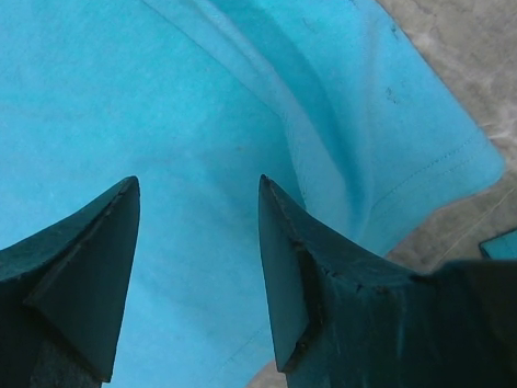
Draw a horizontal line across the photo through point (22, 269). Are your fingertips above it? Yes.
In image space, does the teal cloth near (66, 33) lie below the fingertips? No.
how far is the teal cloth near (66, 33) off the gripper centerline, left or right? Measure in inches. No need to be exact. Probably 2 in to the left.
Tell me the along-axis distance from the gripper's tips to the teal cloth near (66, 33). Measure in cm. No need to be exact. About 6 cm, forward only.
